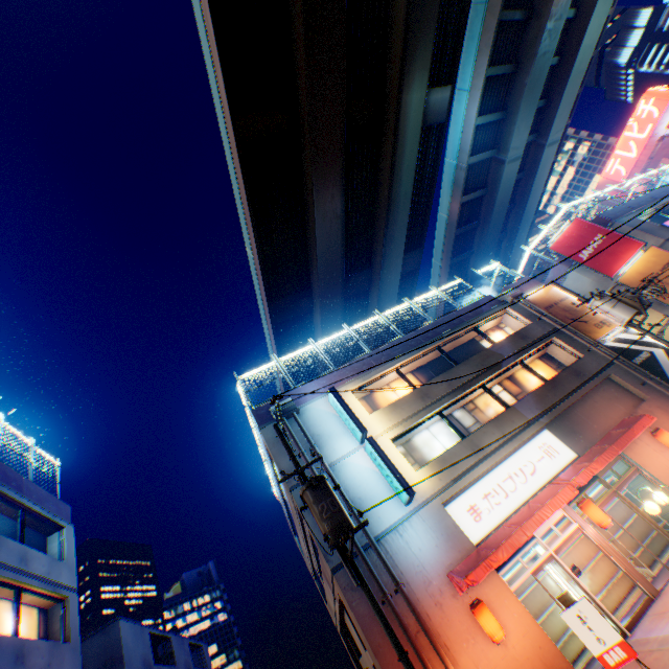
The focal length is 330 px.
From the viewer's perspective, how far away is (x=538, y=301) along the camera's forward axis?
19891mm

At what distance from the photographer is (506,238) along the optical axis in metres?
40.0

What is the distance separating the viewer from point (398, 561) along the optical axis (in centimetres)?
1079

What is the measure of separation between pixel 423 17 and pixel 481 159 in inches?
520

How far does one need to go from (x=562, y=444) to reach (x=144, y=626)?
25072 mm

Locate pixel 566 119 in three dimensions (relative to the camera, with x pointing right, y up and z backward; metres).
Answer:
(21.48, 19.93, -31.03)

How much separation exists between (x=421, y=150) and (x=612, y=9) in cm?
1985

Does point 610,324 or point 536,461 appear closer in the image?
point 536,461

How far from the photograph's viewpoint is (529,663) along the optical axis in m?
9.08

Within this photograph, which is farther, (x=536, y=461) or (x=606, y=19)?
(x=606, y=19)

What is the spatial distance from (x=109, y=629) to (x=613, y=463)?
25206 millimetres

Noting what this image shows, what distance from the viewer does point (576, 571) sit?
11.7 m

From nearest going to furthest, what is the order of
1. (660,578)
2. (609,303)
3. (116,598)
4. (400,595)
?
(400,595)
(660,578)
(609,303)
(116,598)

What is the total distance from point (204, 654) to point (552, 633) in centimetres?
2950

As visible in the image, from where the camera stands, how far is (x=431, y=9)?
20047 millimetres

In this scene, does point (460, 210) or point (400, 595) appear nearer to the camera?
point (400, 595)

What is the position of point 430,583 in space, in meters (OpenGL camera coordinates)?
(2.96, -7.73, -10.37)

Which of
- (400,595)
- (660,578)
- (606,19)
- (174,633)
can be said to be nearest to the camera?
(400,595)

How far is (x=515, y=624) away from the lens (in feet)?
31.7

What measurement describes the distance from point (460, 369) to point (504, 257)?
103ft

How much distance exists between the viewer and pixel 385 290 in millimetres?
33688

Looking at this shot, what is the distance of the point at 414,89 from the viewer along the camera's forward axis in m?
22.5

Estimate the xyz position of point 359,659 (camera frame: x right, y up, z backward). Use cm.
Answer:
(141, -1865, -1922)
